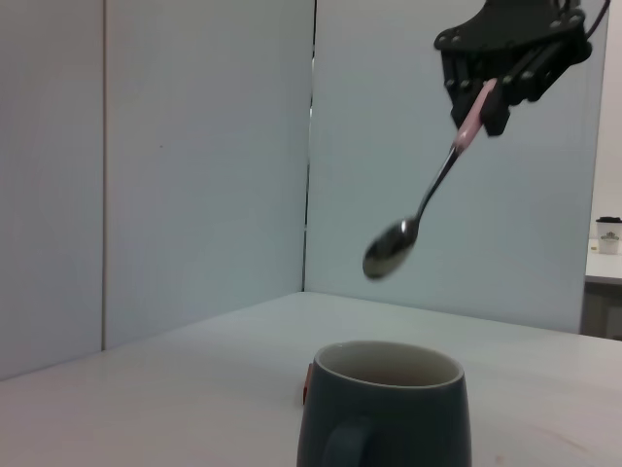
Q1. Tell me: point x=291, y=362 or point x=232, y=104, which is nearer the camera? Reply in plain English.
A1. Pretty sure it's point x=291, y=362.

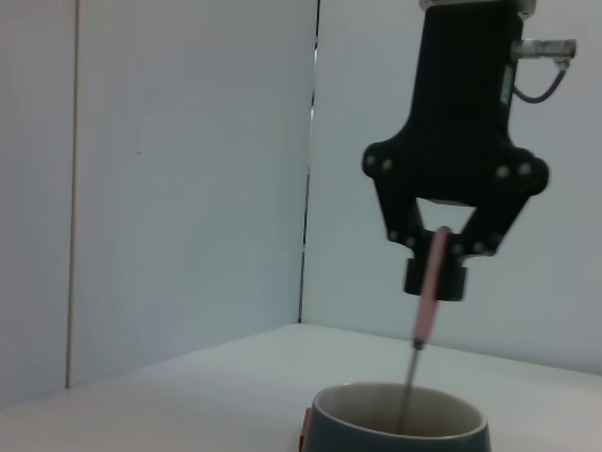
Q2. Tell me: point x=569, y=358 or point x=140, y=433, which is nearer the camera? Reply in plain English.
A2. Pretty sure it's point x=140, y=433.

